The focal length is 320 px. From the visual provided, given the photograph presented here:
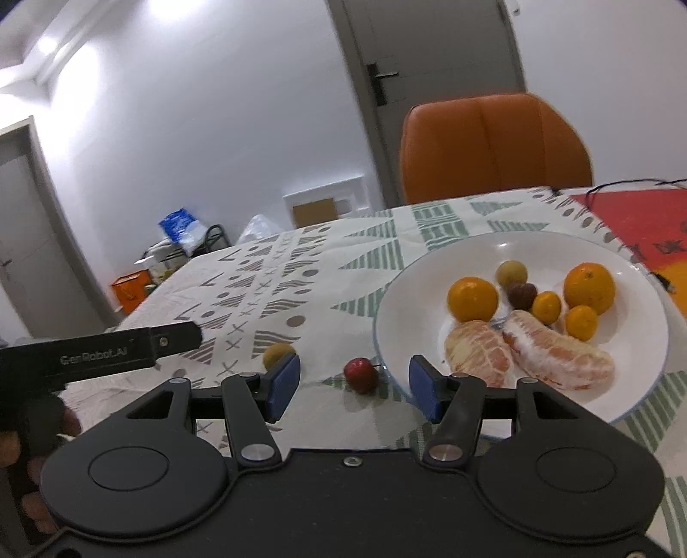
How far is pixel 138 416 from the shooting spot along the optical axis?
0.065 meters

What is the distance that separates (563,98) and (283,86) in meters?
1.343

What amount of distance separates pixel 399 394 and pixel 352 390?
0.034 m

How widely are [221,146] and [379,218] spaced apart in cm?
153.7

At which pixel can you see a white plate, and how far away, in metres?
(429, 279), 0.256 metres

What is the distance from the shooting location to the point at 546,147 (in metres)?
0.608

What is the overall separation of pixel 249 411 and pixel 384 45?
1.698 metres

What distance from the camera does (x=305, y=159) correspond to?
1619 millimetres

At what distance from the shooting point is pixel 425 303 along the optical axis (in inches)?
9.60

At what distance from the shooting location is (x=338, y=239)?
439 mm

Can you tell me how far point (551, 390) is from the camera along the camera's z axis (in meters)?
0.076

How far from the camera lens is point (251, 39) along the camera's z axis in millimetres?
1266

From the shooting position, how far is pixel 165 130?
1558 millimetres

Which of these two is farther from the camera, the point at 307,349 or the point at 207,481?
the point at 307,349

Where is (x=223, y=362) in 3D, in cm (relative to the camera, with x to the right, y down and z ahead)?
(-12.1, 7.4, 27.8)

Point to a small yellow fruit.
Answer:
(277,353)

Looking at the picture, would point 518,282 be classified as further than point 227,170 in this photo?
No

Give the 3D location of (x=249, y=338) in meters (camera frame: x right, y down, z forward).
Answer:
(-0.098, 0.052, 0.291)

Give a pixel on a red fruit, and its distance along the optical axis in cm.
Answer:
(360, 374), 20.3 cm

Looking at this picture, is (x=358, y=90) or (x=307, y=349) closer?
(x=307, y=349)
